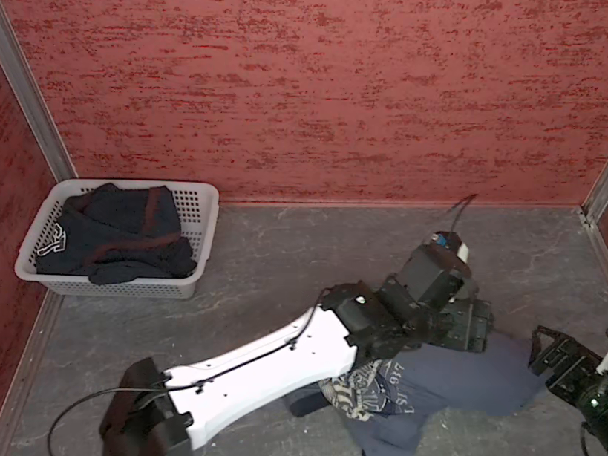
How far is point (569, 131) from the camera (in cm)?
112.0
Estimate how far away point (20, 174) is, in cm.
103.9
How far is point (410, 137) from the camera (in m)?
1.12
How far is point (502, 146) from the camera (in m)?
1.15
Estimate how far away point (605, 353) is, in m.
1.01
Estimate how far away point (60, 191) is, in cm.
113.2
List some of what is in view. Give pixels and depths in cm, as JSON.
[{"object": "dark navy maroon-trimmed tank top", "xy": [110, 235], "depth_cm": 107.5}, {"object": "white plastic laundry basket", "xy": [110, 237], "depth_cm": 107.0}]
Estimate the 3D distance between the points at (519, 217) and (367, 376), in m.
0.58
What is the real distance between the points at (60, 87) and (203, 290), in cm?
48.0
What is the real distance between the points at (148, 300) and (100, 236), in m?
0.16
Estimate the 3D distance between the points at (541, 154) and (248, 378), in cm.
93.8
